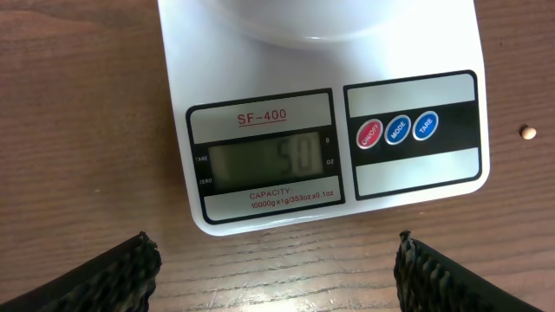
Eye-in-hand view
<question>Estimate the left/right move needed to align the gripper with the scale seen at (328, 87). Use cm. Reply in plain English.</question>
<answer>Roughly 2.3 centimeters to the right for the scale seen at (328, 87).</answer>
<question>How far away along the pointing direction is the scale seen at (328, 87) from the gripper fingertips in cm? Reply in plain English.</question>
<answer>That'd be 6.2 centimeters.</answer>
